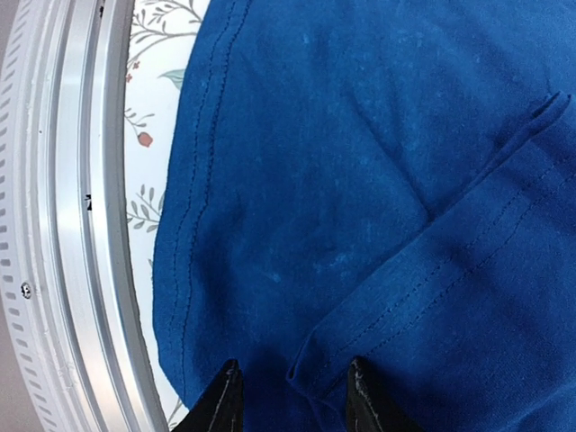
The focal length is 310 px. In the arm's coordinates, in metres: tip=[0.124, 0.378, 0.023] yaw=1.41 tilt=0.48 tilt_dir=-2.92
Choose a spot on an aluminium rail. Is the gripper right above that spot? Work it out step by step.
Aluminium rail: pixel (73, 226)
Going straight down, the gripper lands at: (295, 367)
Offset right in the image ≈ -0.111 m
Offset up in the image ≈ 0.049 m
Image right, in the arm's axes = (cos(yaw), sin(yaw)) = (cos(1.41), sin(1.41)) = (0.160, 0.987)
Image up, in the arm's axes = (-sin(yaw), cos(yaw)) = (-0.987, 0.160)
Move = offset right × image right + offset up × image up = -0.111 × (0.160, 0.987) + 0.049 × (-0.987, 0.160) = (-0.066, -0.102) m
Target = tip + move = (0.124, 0.378) + (-0.066, -0.102) = (0.058, 0.276) m
Length of the move = √((-0.066)² + (-0.102)²) = 0.121 m
Lined up (within 0.02 m)? 0.121 ≥ 0.02, so no
